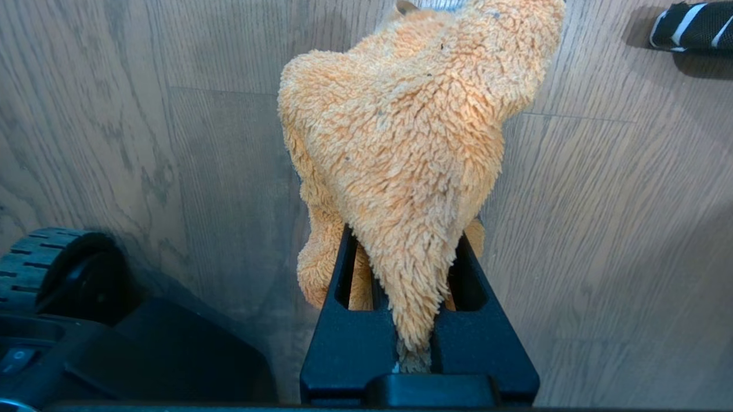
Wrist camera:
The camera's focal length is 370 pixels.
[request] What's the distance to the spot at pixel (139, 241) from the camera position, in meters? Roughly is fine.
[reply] 0.45 m
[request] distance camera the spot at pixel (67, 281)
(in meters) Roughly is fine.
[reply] 0.37 m
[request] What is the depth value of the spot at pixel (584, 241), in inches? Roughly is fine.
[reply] 18 in
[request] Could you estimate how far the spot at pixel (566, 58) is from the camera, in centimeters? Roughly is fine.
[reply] 35 cm
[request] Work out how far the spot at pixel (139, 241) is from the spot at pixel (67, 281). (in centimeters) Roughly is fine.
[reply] 9 cm
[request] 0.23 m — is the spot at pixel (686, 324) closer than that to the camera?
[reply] no
